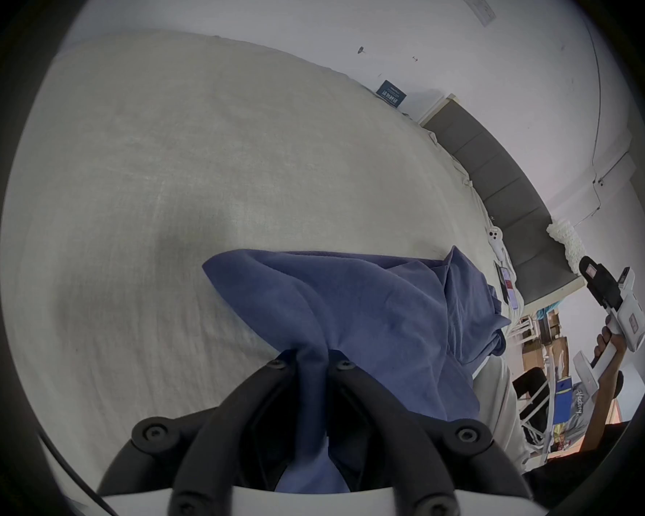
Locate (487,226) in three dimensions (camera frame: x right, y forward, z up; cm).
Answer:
(66.6, 65.6, 13.0)

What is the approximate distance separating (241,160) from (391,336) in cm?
19.5

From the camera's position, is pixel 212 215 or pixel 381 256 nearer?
pixel 212 215

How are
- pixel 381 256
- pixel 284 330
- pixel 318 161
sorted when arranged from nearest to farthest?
pixel 284 330 → pixel 381 256 → pixel 318 161

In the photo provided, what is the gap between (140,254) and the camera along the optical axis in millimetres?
90

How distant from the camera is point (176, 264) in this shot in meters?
0.10

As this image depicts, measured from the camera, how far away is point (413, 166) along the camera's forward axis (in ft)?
1.39

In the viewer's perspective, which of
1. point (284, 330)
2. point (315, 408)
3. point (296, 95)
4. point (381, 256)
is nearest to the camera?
point (315, 408)

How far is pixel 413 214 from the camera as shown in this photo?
29.9cm

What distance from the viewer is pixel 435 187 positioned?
44.6cm

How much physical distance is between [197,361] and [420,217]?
33.9 centimetres

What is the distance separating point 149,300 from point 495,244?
91.0cm

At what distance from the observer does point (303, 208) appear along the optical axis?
0.17 meters

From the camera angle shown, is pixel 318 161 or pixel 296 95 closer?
pixel 318 161

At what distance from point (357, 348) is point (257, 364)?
2.78 inches

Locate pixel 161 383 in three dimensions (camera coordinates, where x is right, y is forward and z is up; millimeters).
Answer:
(-81, 70, -64)

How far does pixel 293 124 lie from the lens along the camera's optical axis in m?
0.23

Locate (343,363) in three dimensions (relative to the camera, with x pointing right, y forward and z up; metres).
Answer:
(0.010, 0.089, -0.049)

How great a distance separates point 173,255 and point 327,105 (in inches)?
15.30

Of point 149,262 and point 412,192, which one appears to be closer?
point 149,262

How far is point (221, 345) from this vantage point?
0.10 m

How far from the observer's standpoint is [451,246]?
0.34 m

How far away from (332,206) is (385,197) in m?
0.11
